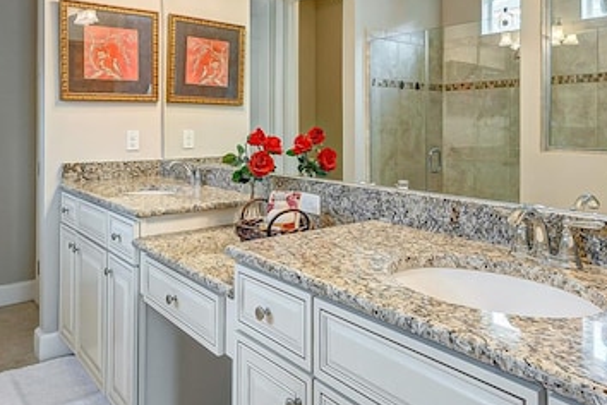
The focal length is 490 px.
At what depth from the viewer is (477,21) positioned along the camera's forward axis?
135 cm

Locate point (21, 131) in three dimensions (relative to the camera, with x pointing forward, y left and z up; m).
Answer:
(3.26, 1.89, 0.49)

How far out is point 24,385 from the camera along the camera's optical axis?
2.39 meters

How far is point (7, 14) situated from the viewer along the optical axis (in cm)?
310

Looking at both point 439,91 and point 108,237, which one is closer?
point 439,91

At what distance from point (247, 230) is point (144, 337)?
52cm

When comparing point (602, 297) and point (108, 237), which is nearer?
point (602, 297)

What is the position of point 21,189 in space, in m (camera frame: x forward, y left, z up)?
(3.32, 1.89, 0.10)

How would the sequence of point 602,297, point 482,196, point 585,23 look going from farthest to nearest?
point 482,196
point 585,23
point 602,297

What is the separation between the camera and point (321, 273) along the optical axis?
107 cm

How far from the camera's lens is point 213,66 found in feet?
8.53

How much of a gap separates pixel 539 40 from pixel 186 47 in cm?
200

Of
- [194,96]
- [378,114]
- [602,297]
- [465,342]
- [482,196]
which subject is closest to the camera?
[465,342]

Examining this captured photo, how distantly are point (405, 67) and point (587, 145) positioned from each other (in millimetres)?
608

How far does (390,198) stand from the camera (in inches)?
64.6

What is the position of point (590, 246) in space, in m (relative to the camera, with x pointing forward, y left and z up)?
(1.16, -0.66, -0.09)

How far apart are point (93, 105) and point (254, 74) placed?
3.18 feet

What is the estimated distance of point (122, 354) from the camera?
6.28 feet

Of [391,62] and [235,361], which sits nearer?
[235,361]

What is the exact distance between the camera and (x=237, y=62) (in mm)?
2453

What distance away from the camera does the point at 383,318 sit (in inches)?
35.4

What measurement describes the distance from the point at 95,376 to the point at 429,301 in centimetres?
180

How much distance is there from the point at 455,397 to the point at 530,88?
0.83 meters
